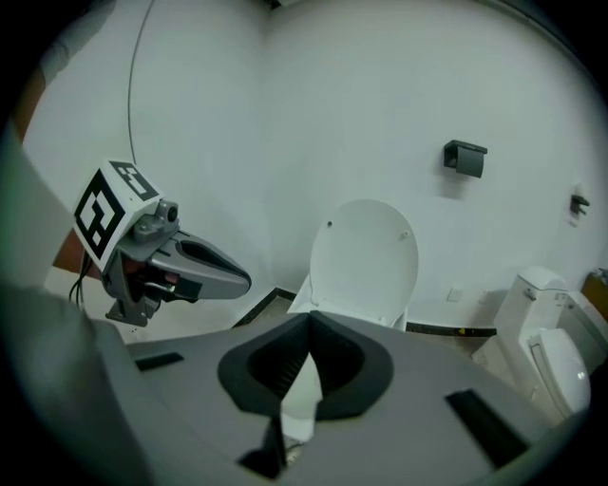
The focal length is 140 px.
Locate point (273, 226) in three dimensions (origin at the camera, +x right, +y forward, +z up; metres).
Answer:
(-0.242, 1.004, 0.111)

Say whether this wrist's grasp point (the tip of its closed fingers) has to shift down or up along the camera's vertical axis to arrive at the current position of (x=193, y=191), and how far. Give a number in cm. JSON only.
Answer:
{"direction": "up", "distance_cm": 27.3}

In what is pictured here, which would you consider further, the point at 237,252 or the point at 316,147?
the point at 237,252

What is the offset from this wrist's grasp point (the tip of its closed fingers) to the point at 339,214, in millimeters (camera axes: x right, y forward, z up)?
(122, 383, 147)

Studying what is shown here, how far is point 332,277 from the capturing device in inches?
20.88

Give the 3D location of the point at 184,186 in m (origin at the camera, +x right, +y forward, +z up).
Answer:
(-0.510, 0.468, 0.232)

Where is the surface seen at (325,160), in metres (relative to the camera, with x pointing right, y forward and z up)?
(0.099, 0.702, 0.434)

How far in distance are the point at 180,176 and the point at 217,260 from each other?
0.563 meters

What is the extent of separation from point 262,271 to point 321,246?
0.646 meters

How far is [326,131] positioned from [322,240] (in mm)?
592

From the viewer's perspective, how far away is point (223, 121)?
0.533 metres

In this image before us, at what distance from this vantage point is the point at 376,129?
1.771ft

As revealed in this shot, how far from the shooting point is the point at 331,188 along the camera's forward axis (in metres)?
0.742

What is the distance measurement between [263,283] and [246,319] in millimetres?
297

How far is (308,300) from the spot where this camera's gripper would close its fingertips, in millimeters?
507

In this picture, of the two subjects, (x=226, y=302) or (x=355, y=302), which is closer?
(x=355, y=302)

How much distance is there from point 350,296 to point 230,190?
0.763 meters

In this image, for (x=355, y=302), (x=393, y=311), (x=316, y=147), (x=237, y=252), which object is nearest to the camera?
(x=393, y=311)

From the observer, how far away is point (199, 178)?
52.2 cm

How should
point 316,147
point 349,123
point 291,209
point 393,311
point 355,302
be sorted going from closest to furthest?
point 393,311
point 355,302
point 349,123
point 316,147
point 291,209

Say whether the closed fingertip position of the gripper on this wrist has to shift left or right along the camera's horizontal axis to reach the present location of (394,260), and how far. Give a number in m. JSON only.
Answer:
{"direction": "right", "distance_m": 0.280}

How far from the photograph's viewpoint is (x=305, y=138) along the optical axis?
0.701 metres

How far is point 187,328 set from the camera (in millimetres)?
523

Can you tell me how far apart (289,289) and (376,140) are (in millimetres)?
1154

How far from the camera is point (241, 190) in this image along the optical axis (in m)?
0.750

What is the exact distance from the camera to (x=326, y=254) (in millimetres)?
535

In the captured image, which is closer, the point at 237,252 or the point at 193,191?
the point at 193,191
